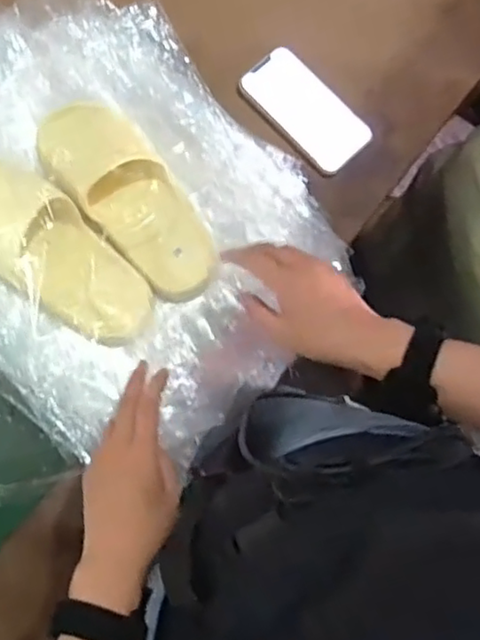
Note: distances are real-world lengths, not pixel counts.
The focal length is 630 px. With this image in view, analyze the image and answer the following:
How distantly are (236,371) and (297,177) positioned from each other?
21.8 cm

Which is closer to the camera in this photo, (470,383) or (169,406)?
(470,383)

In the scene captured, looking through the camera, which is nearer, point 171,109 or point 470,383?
point 470,383

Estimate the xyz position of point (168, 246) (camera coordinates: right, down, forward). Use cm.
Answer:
(-7.5, -7.7, 64.5)

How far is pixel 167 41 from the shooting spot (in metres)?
0.678

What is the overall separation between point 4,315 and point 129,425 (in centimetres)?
20.5

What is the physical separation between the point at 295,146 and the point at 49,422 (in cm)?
41.2

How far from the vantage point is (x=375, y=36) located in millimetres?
773

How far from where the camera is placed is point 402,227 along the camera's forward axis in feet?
3.265

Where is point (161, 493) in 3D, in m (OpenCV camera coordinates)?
(-0.062, 0.129, 0.496)

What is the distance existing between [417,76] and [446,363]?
16.96 inches

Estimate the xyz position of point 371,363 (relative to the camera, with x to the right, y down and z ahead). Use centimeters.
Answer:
(9.6, 3.0, 49.7)

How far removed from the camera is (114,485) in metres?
0.492

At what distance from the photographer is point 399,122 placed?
0.747m

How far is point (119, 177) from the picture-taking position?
608mm

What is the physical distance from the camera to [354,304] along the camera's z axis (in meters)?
0.509

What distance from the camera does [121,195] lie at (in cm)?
62.0

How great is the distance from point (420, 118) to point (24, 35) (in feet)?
1.546

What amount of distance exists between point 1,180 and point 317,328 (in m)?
0.353

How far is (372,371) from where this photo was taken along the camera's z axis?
0.499 m
